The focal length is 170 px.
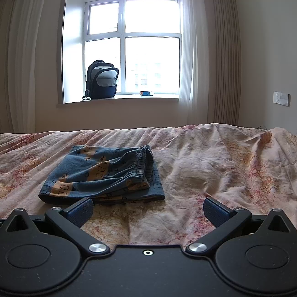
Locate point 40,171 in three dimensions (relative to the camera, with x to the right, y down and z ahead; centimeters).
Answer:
(-26.1, 5.1, 35.1)

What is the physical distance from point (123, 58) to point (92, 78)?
68.8cm

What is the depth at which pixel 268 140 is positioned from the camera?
0.508 meters

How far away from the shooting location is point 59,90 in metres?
1.603

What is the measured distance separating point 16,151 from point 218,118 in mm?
1647

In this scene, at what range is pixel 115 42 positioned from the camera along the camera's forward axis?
1.999 m

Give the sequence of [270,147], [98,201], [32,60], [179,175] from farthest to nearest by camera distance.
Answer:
[32,60] > [270,147] > [179,175] > [98,201]

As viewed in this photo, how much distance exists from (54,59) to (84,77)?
661 millimetres

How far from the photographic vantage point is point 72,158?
14.04 inches

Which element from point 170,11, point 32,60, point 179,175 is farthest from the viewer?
point 170,11

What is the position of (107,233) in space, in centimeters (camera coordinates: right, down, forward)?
(-5.7, 11.7, 21.1)

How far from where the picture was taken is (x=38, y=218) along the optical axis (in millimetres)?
73

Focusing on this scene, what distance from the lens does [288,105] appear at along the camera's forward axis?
0.860 meters

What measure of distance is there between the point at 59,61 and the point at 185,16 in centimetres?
136.1

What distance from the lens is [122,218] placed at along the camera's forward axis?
0.800ft

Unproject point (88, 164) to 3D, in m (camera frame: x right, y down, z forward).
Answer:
(-0.129, 0.034, 0.352)

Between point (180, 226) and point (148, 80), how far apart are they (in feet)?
7.382

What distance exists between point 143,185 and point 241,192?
18.4 centimetres

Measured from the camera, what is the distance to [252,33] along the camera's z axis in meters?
1.071

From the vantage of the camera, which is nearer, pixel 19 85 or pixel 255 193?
pixel 255 193

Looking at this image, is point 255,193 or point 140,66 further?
point 140,66

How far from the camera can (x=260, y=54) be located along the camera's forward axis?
1048 millimetres

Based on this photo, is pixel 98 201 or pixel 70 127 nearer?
pixel 98 201
